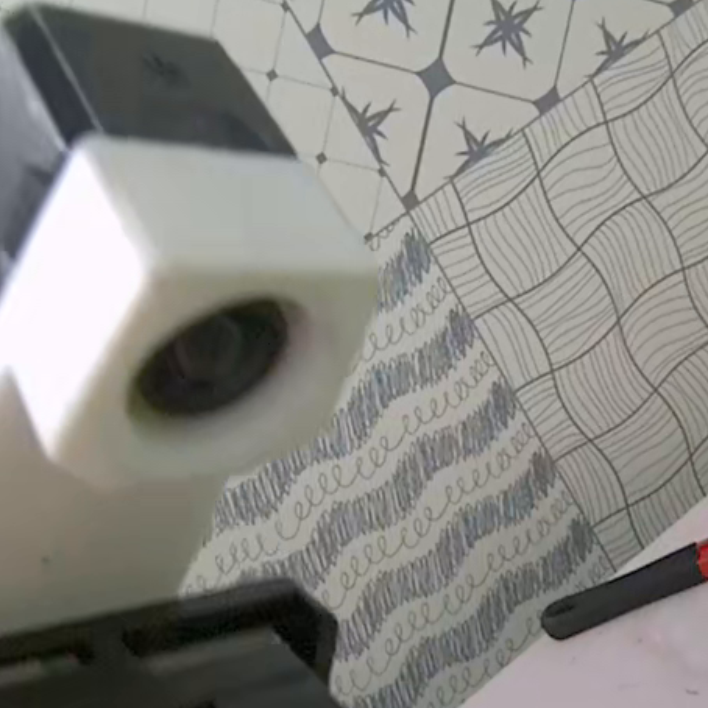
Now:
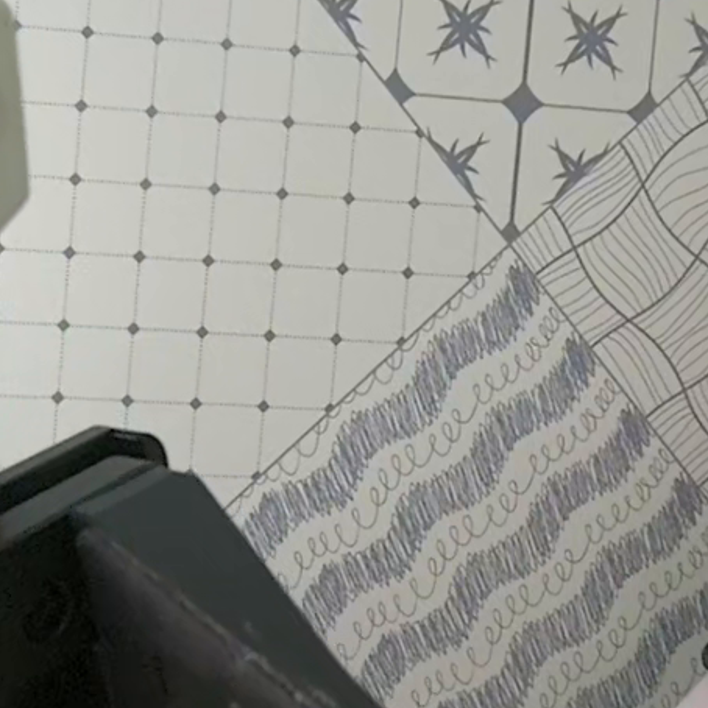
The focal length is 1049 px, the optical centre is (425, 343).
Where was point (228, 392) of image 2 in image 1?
hidden
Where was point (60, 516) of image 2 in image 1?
moved
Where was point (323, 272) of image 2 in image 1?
hidden
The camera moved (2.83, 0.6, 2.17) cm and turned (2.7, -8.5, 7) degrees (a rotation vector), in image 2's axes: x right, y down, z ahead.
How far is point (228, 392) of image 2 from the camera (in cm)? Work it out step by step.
In image 1: hidden, so can't triangulate
Depth by eye ~ 63.2 cm
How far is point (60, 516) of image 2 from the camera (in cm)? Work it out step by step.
In image 1: it moved, so can't triangulate
Depth by eye ~ 15.2 cm
